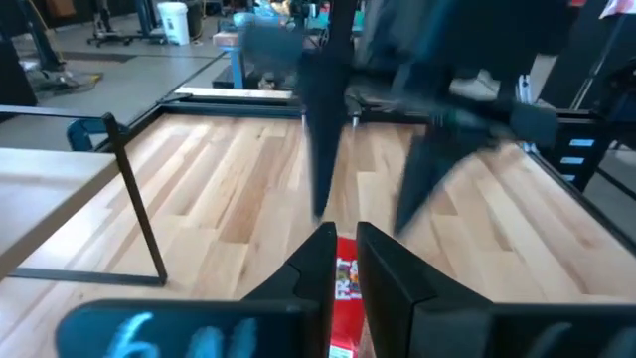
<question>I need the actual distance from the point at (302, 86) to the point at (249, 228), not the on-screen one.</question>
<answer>10.7 inches.</answer>
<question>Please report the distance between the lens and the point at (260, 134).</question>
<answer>24.7 inches.</answer>
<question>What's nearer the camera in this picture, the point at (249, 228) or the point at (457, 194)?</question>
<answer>The point at (249, 228).</answer>
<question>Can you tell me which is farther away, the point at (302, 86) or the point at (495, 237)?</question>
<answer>The point at (495, 237).</answer>
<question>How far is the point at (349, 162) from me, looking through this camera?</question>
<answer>21.4 inches.</answer>
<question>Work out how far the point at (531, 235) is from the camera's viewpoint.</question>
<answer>15.7 inches.</answer>
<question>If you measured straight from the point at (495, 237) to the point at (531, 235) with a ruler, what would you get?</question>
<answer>1.9 inches.</answer>
